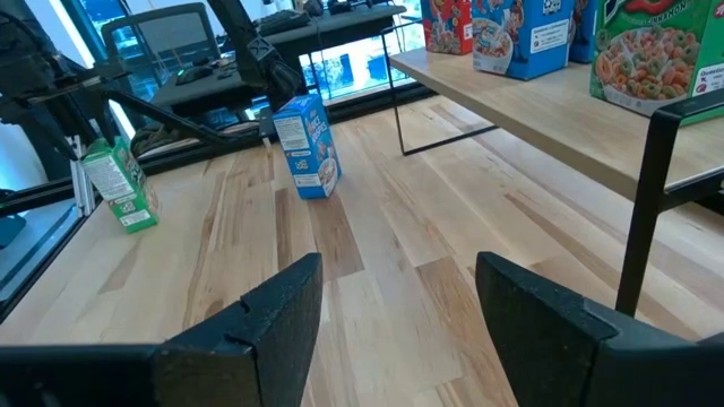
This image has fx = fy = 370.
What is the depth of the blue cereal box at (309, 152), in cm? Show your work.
Actual size ≈ 13.3 cm
Endpoints: (294, 98), (322, 197)
Size in pixels = √((322 − 294)² + (197 − 98)²) = 103 px
Depth = focal length × actual size ÷ size in pixels = 370 × 13.3 ÷ 103 = 47.8 cm
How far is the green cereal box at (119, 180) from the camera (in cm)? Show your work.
Actual size ≈ 13.5 cm
Endpoints: (95, 140), (147, 226)
Size in pixels = √((147 − 95)² + (226 − 140)²) = 100 px
Depth = focal length × actual size ÷ size in pixels = 370 × 13.5 ÷ 100 = 50.0 cm
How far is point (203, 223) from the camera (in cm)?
51.6
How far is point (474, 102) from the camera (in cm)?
28.7
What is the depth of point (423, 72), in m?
0.384
